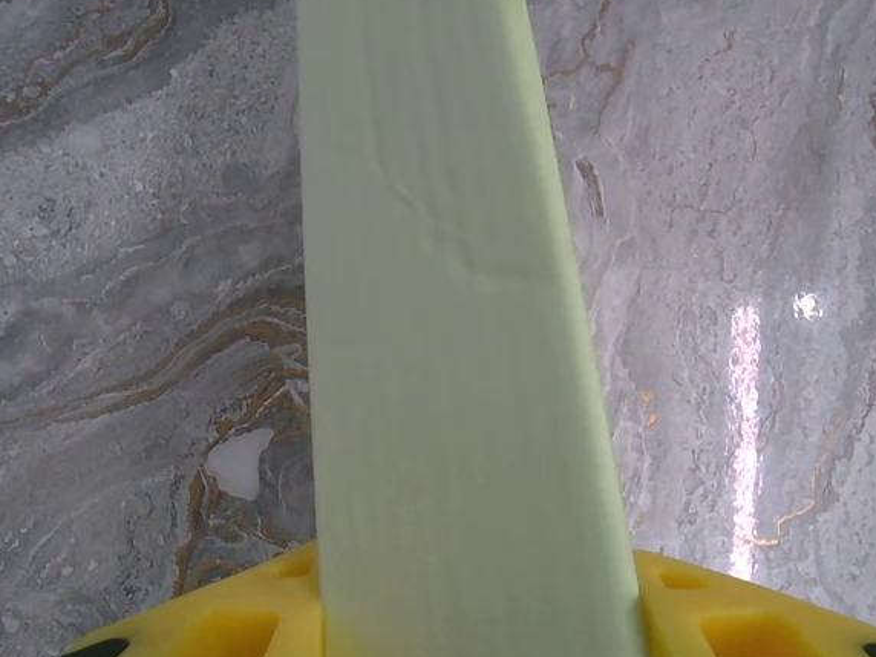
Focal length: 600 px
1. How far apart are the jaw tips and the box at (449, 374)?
1.5 inches.
